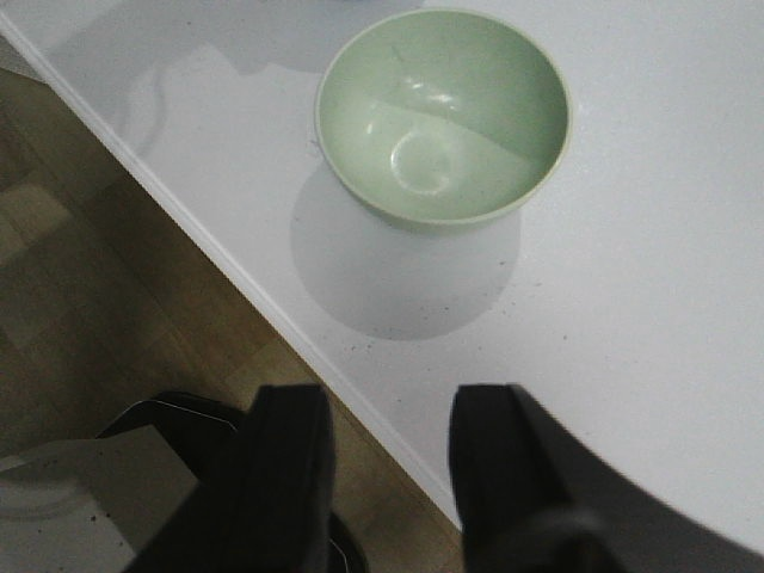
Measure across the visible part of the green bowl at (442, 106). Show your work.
Actual span ≈ 12.6 cm
Opposite edges: (316, 117), (567, 117)
Apparent span = 567 − 316 = 251 px
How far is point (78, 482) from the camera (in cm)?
67.8
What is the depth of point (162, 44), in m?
0.40
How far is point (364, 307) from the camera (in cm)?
32.9
